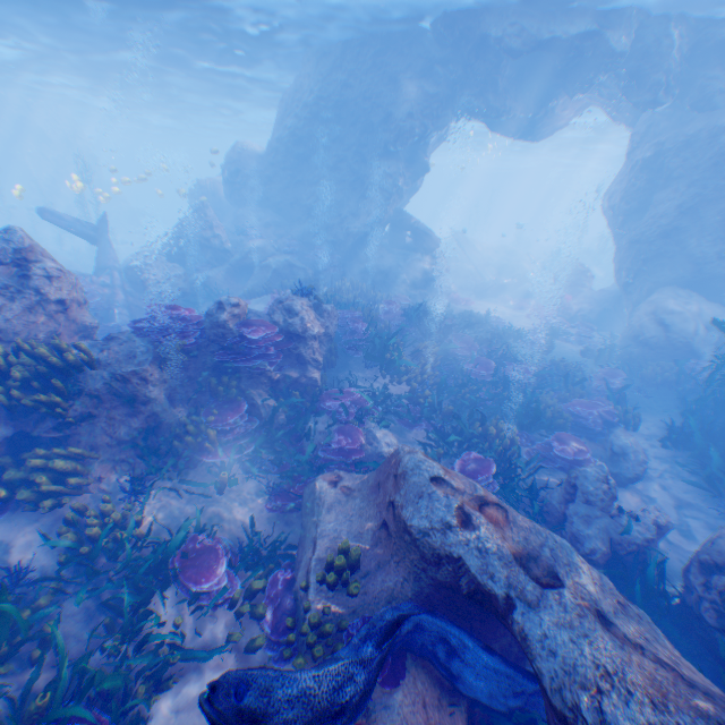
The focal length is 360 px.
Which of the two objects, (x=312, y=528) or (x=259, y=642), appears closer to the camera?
(x=259, y=642)

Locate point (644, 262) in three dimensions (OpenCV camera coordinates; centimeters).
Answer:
(1261, -449, 1623)

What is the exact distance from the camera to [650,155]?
15.9 m

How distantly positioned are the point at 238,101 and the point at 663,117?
99.2 feet

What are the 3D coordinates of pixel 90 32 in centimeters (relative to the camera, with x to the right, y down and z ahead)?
(-1408, -1707, 1873)

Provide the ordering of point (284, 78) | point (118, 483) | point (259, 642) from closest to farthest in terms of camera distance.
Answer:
point (259, 642) → point (118, 483) → point (284, 78)

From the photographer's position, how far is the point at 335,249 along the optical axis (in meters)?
21.0

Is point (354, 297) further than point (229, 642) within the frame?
Yes

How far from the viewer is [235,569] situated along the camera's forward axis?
616 centimetres

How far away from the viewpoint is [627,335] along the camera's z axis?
16.2m

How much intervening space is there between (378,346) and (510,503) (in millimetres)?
5431

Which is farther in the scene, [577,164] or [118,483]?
[577,164]

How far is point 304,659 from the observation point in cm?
447

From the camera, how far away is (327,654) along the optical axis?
473 cm

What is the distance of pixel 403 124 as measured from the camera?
1684cm

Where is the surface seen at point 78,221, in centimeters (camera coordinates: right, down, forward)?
(-1397, -694, 1784)

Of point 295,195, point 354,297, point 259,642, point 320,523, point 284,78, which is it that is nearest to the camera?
point 259,642

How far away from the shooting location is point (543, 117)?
59.7 ft

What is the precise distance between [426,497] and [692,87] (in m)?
19.8

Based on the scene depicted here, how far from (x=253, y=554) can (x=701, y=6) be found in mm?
21796

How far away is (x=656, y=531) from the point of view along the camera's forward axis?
22.9 feet

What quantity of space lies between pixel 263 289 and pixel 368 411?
35.0 feet

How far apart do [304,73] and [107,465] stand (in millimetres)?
20686
